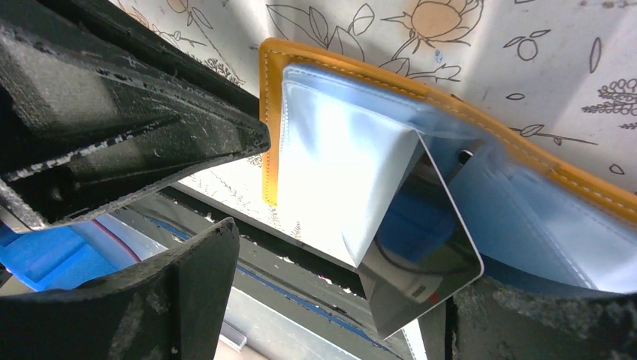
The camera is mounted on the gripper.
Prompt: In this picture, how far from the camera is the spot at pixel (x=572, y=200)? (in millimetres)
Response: The spot at pixel (x=572, y=200) sits about 93 millimetres away.

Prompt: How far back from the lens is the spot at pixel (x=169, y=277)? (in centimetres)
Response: Close to 8 centimetres.

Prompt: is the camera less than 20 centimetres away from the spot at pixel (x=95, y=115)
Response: yes

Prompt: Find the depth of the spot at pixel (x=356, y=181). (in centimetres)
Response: Roughly 13 centimetres.

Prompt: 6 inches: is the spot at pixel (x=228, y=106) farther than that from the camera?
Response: no

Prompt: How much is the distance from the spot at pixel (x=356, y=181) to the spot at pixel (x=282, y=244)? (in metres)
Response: About 0.13 metres apart.

